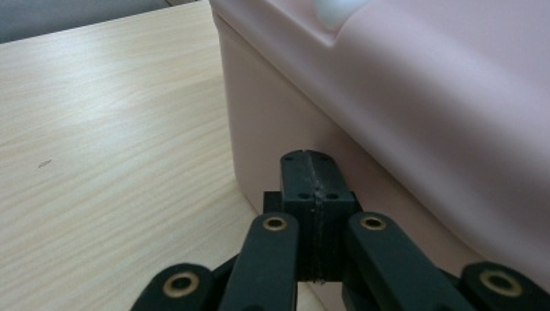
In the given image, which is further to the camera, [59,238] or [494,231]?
[59,238]

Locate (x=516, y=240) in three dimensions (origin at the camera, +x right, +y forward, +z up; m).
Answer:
(0.050, 0.060, -0.018)

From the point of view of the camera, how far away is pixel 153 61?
31.8 centimetres

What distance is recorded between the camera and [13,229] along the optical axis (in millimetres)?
191

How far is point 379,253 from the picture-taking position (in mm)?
60

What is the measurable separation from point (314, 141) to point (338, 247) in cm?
4.4

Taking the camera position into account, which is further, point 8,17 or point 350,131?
point 8,17

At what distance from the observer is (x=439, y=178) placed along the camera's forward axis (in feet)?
0.227

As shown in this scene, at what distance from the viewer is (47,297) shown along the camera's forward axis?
0.166 meters

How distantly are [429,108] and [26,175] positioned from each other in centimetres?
26.2

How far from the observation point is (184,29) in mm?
364

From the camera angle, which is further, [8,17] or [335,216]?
[8,17]

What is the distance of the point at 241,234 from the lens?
19.6 centimetres

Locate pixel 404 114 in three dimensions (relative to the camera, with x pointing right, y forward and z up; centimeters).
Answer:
(3.2, 7.2, 1.0)

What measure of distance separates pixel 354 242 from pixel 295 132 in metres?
0.066

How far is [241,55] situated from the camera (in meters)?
0.145

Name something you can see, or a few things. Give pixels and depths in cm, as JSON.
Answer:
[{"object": "box", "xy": [415, 113], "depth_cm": 7.0}]

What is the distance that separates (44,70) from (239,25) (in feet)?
0.908
